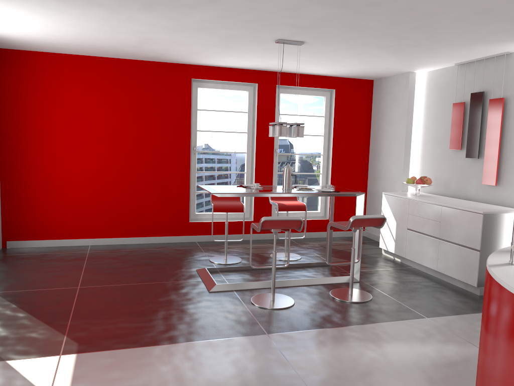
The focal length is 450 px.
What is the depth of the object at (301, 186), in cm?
532.3
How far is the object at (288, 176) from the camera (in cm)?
496.4
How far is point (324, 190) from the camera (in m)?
4.840
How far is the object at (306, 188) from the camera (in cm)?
502.6
